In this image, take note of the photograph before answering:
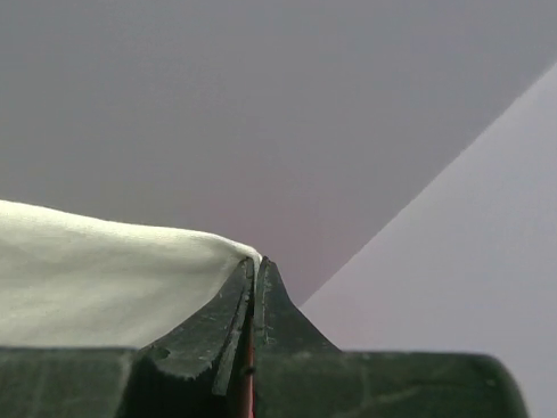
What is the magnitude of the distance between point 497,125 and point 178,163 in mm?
462

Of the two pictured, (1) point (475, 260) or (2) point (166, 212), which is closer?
(1) point (475, 260)

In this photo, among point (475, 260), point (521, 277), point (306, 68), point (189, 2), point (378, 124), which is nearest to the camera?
point (521, 277)

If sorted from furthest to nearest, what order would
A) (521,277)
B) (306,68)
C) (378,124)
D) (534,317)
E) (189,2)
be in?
1. (378,124)
2. (306,68)
3. (189,2)
4. (521,277)
5. (534,317)

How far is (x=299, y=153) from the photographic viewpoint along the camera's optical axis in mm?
674

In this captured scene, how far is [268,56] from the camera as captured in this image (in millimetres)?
592

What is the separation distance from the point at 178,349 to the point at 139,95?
2.020 ft

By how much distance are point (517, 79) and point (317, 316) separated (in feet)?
1.572

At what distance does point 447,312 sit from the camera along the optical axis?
0.517m

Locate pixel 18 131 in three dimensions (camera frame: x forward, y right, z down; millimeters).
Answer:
(684, -402, -120)

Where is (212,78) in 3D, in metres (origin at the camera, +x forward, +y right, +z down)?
(0.614, -0.091, -0.179)

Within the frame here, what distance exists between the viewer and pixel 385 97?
61.2 cm

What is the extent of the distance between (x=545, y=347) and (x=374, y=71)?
1.248ft

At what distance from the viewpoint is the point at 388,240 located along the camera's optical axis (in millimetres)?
700

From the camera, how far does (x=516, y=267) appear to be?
1.517 ft

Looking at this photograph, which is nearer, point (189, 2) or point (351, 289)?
point (189, 2)

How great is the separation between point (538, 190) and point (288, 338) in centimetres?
49.2

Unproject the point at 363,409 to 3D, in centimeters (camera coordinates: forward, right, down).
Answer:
(3.1, 0.6, 1.4)

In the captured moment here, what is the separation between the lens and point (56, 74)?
62.6 cm

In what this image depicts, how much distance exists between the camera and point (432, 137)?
643 millimetres

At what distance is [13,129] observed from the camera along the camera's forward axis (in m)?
0.682

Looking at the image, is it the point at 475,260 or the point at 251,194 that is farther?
the point at 251,194
